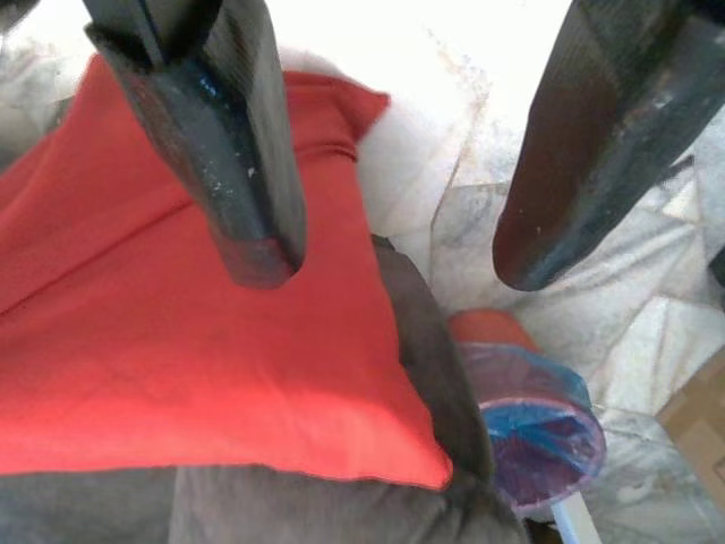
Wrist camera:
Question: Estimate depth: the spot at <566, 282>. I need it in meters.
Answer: The spot at <566, 282> sits 0.784 m from the camera.

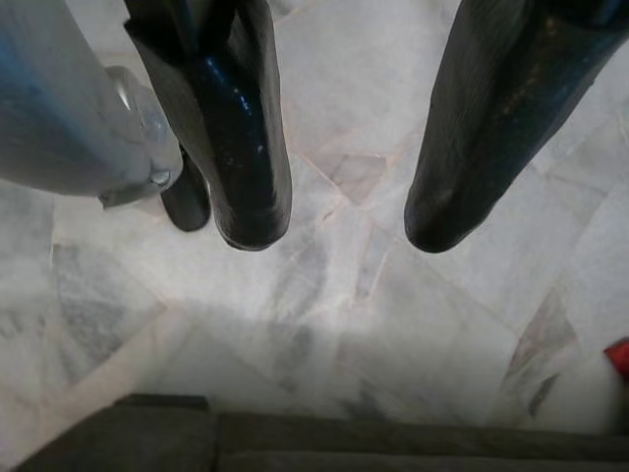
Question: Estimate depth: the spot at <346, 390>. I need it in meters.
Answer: The spot at <346, 390> sits 0.681 m from the camera.

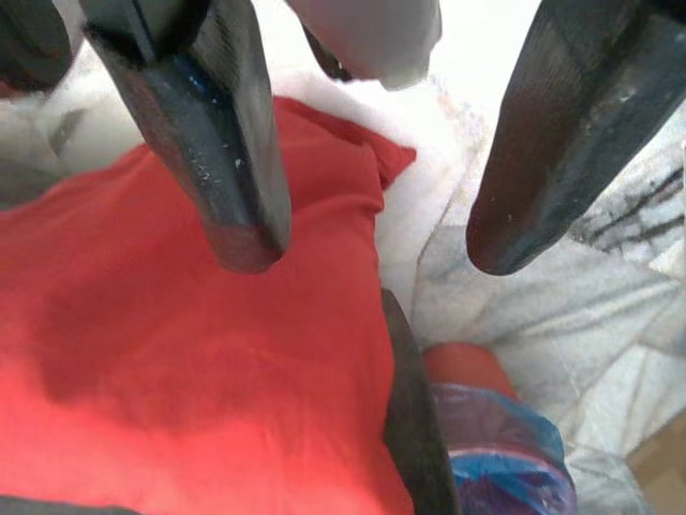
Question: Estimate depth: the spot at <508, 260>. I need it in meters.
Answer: The spot at <508, 260> sits 0.090 m from the camera.

